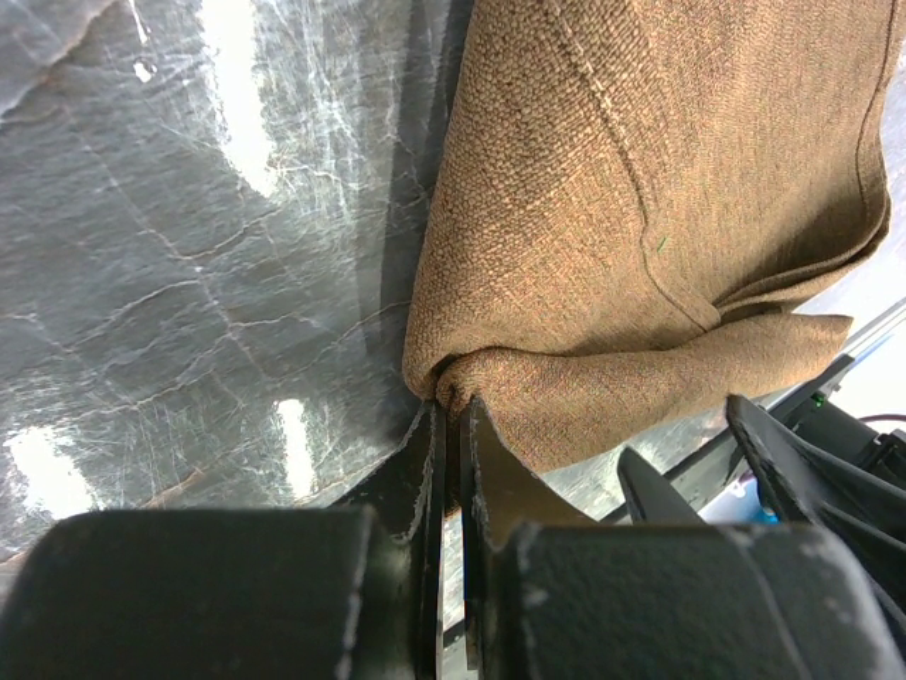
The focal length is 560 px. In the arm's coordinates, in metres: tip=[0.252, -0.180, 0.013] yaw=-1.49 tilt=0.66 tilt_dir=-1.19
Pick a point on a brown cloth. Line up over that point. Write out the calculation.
Brown cloth: pixel (661, 173)
Where the gripper would land: (437, 393)
Gap right in the image ≈ 0.074 m
Gap up in the image ≈ 0.047 m
Image right, in the arm's axes = (cos(yaw), sin(yaw)) = (cos(-1.49), sin(-1.49)) = (0.081, -0.997)
Image up, in the arm's axes = (-sin(yaw), cos(yaw)) = (0.997, 0.081)
Move = gap right × image right + gap up × image up = 0.074 × (0.081, -0.997) + 0.047 × (0.997, 0.081) = (0.053, -0.070) m
New position = tip + move = (0.252, -0.180) + (0.053, -0.070) = (0.305, -0.250) m
Distance to move = √(0.053² + (-0.070)²) = 0.088 m
Lined up to begin with (within 0.02 m)? 0.088 ≥ 0.02, so no
